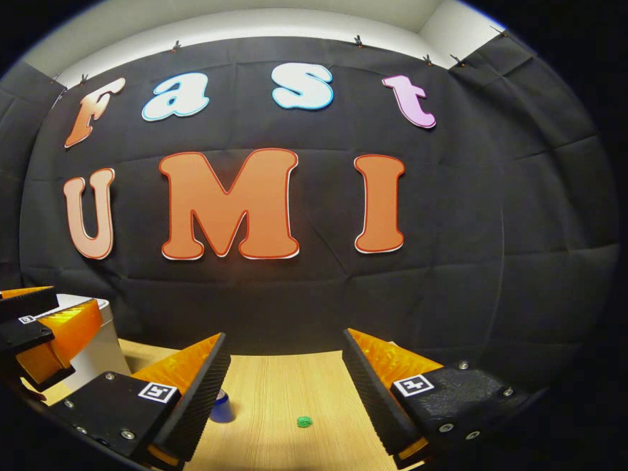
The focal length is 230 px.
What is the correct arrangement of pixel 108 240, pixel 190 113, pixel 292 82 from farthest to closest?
pixel 292 82
pixel 190 113
pixel 108 240

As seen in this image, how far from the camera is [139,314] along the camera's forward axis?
0.532m

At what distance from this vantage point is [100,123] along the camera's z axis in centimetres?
40.3

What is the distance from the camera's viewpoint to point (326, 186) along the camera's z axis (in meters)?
0.635

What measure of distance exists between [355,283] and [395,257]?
0.541 feet

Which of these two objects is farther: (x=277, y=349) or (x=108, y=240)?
(x=277, y=349)

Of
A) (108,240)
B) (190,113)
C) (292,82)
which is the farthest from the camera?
(292,82)

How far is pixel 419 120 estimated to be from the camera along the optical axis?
2.445 feet

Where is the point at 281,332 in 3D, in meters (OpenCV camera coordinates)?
(-0.091, 0.340, 0.647)

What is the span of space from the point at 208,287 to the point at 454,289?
0.889 metres

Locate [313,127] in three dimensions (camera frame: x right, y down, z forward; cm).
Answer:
(1.0, -37.2, 62.9)

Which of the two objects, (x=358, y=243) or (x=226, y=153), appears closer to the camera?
(x=226, y=153)

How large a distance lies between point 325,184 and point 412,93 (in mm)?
691

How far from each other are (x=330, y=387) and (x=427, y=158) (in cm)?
89.6

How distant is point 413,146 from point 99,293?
1.214 m

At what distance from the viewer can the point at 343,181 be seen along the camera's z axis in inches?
25.54

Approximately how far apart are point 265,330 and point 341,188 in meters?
0.529

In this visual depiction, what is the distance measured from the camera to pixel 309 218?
0.626m

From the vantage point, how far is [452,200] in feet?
2.504

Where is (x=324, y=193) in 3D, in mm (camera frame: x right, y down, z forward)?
(31, -135, 634)

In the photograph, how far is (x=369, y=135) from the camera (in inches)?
26.61

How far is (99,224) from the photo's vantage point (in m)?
0.455

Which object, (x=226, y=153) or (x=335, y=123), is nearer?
(x=226, y=153)
